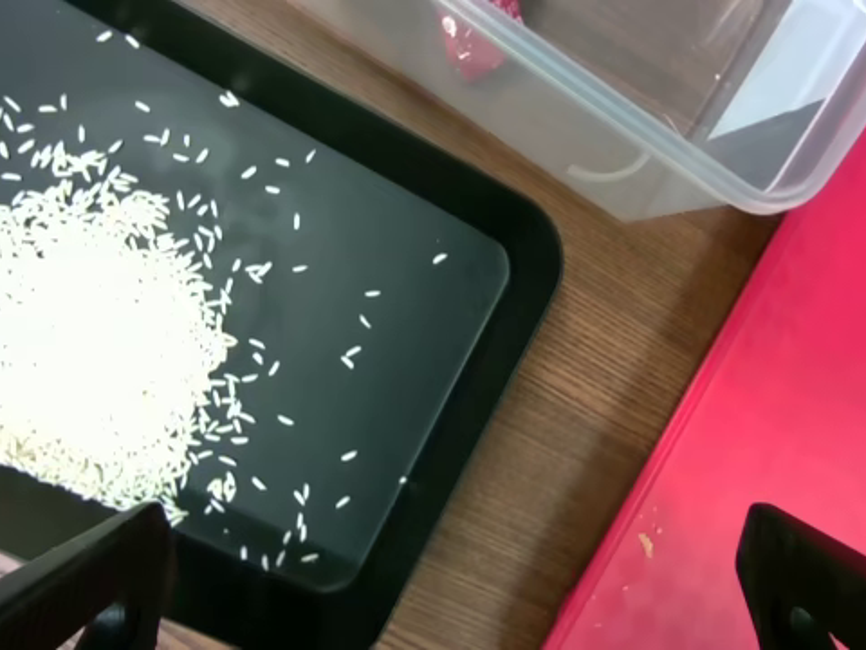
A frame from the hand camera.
> In gripper-forward terms, how far away is the black tray seen at x=322, y=605 from the tips?
roughly 91 mm
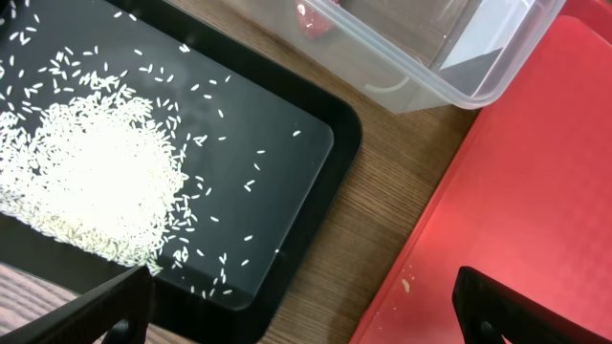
> In gripper-forward terms, how far away is the red tray seen at x=514, y=223 from the tips?
roughly 158 mm
